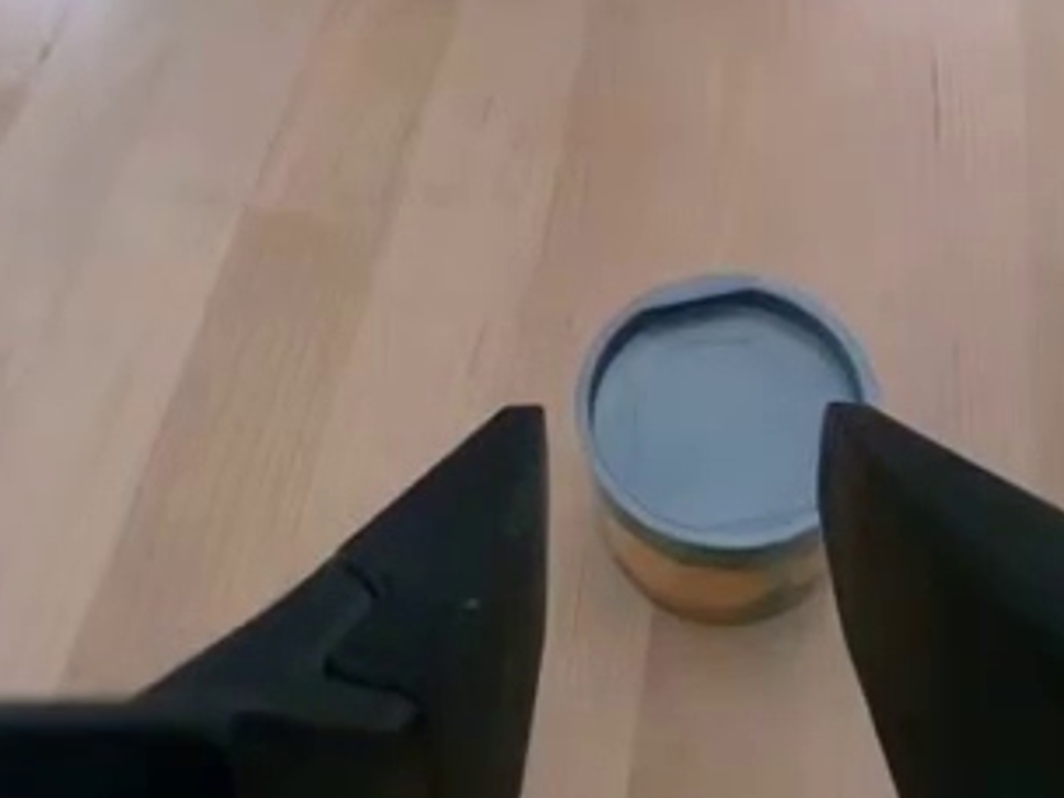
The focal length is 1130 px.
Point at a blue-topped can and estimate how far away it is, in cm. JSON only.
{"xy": [715, 442], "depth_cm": 24.1}
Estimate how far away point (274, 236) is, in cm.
35.0
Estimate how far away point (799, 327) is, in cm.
25.1
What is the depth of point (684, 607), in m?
0.270
